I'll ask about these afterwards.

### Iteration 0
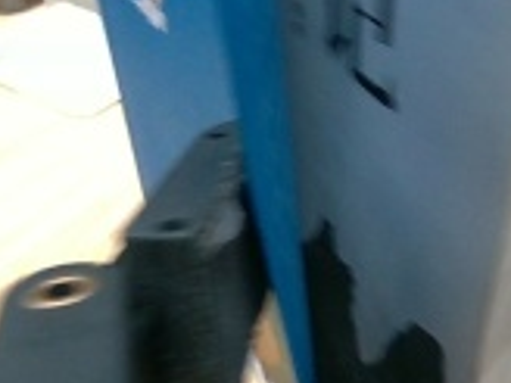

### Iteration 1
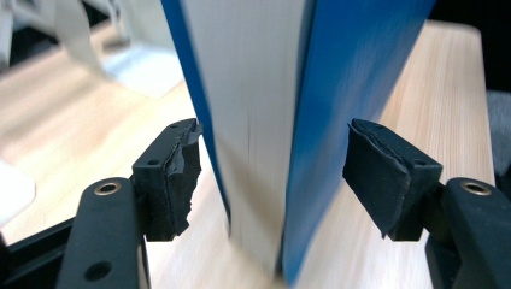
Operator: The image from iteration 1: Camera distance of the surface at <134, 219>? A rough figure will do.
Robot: In camera coordinates, the surface at <134, 219> has a depth of 62 millimeters.
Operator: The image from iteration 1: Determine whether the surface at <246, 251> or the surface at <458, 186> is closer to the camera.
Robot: Between the surface at <458, 186> and the surface at <246, 251>, the nearer to the camera turns out to be the surface at <458, 186>.
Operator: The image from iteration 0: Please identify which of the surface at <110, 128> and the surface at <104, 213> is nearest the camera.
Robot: Depth-wise, of the surface at <110, 128> and the surface at <104, 213>, the nearer is the surface at <104, 213>.
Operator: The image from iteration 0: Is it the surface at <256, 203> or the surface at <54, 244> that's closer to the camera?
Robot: Looking at the surface at <256, 203> and the surface at <54, 244>, the camera sits closer to the surface at <256, 203>.
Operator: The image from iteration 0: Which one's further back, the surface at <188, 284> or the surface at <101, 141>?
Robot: Looking at the surface at <188, 284> and the surface at <101, 141>, the one further back is the surface at <101, 141>.
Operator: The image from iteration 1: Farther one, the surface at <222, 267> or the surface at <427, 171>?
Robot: Of the surface at <222, 267> and the surface at <427, 171>, the one sitting further away is the surface at <222, 267>.
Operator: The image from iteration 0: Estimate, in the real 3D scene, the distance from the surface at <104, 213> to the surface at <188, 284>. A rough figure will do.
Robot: The estimated distance from the surface at <188, 284> to the surface at <104, 213> is 239 millimeters.
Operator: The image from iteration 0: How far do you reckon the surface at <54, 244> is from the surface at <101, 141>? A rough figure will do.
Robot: The vector from the surface at <54, 244> to the surface at <101, 141> has a length of 73 millimeters.
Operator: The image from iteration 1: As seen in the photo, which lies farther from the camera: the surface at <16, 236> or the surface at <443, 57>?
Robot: Given the surface at <16, 236> and the surface at <443, 57>, the farther one from the lens is the surface at <443, 57>.
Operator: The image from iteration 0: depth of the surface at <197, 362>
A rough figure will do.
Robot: The surface at <197, 362> has a depth from the camera of 85 millimeters.
